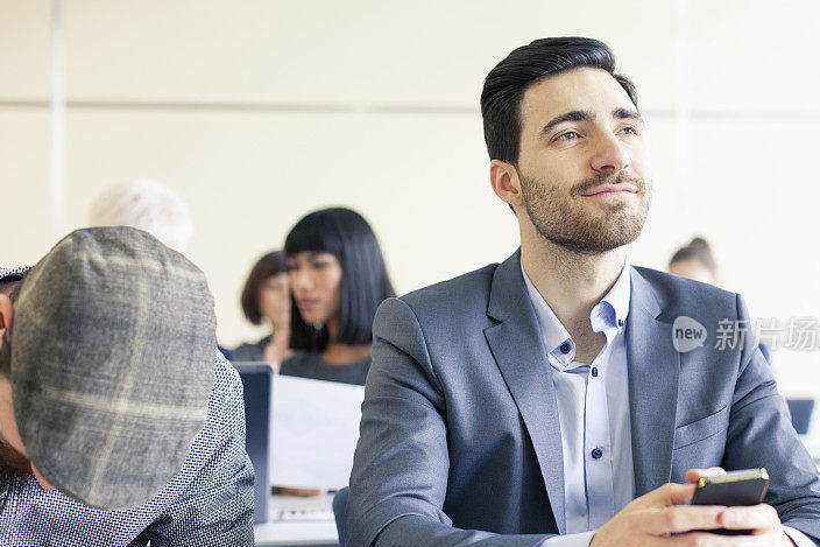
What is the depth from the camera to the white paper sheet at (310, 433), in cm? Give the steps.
Opposite edges: (316, 380), (316, 490)
True span across the line of sight ≈ 30.3 cm
Span in pixels = 490 − 380 = 110 px
Focal length ≈ 920 px
Depth = focal length × true span ÷ span in pixels = 920 × 30.3 ÷ 110 = 253.4 cm
